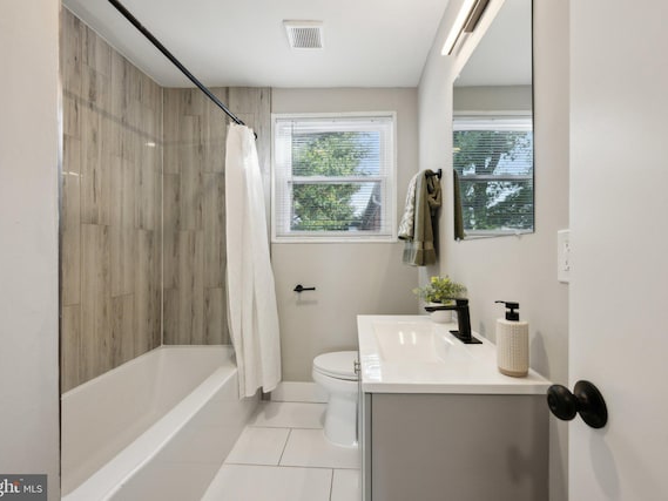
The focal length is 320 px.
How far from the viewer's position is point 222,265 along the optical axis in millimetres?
2487

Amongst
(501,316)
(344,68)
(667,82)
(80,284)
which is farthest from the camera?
(344,68)

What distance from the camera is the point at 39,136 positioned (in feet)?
2.25

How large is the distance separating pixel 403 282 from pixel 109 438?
2080mm

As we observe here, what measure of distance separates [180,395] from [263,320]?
2.76 ft

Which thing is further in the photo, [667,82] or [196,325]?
[196,325]

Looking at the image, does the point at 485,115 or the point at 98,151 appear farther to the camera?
the point at 98,151

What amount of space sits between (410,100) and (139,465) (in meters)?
2.66

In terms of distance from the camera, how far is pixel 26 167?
66cm

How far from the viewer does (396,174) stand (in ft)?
8.06

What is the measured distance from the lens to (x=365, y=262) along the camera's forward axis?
247 centimetres

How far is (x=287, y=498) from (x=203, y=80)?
2732 millimetres

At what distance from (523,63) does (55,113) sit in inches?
48.5

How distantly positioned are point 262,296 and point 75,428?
1.15 m

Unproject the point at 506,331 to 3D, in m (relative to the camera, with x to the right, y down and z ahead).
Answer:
(0.46, 0.21, 0.83)

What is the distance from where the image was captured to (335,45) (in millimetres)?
1979

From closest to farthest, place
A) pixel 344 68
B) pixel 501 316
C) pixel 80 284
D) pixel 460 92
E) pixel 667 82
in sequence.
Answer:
1. pixel 667 82
2. pixel 501 316
3. pixel 460 92
4. pixel 80 284
5. pixel 344 68

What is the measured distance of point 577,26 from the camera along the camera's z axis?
1.68ft

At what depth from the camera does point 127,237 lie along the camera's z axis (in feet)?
6.99

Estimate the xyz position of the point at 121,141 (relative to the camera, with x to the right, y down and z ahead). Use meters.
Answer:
(-1.37, -0.71, 2.08)

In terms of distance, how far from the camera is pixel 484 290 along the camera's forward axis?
4.08ft

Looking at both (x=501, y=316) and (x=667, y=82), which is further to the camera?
(x=501, y=316)

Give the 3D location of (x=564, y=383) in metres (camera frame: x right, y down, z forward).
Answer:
(0.55, 0.32, 0.74)
